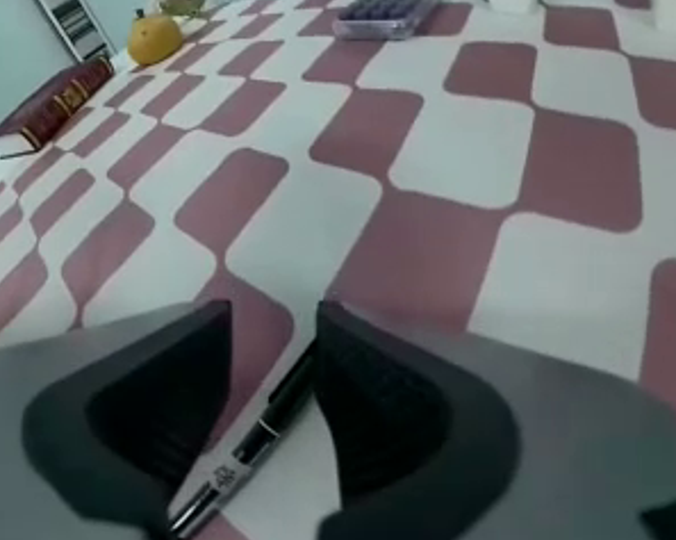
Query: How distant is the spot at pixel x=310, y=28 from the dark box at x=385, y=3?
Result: about 11.2cm
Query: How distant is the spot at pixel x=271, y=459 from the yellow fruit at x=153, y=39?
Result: about 53.9cm
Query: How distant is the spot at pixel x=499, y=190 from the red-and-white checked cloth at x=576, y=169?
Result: about 4.5cm
